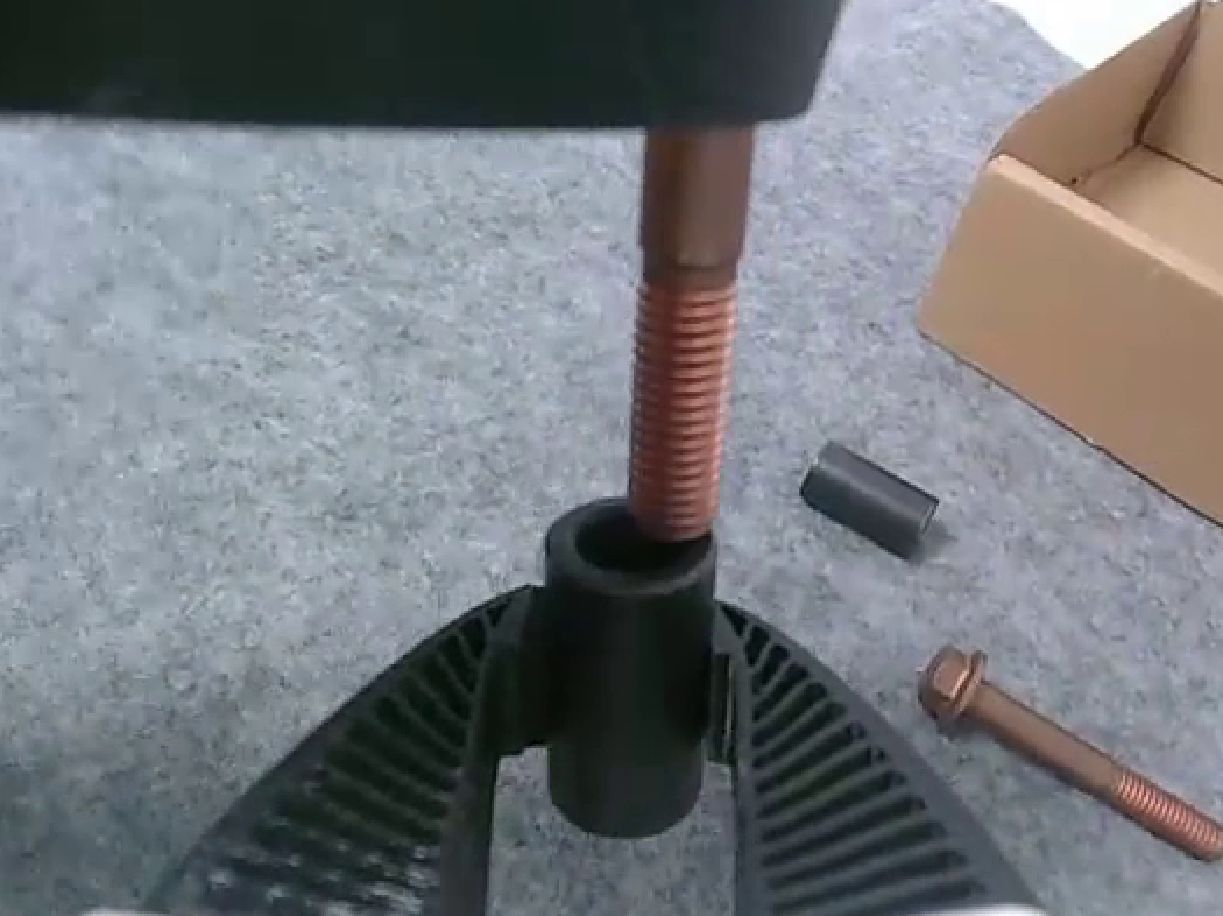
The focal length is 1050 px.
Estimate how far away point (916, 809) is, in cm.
9.2
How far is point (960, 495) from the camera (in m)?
0.307
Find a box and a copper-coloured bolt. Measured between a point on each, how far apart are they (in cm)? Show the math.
Box: at (1172, 266), depth ≈ 28.1 cm
Copper-coloured bolt: at (956, 693), depth ≈ 24.7 cm
Gap across the image ≈ 12.4 cm
Depth gap = 28.1 - 24.7 = 3.4 cm
Total distance = √(gap across the image² + depth gap²) = √(12.4² + 3.4²) = 12.9 cm
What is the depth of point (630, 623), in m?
0.113
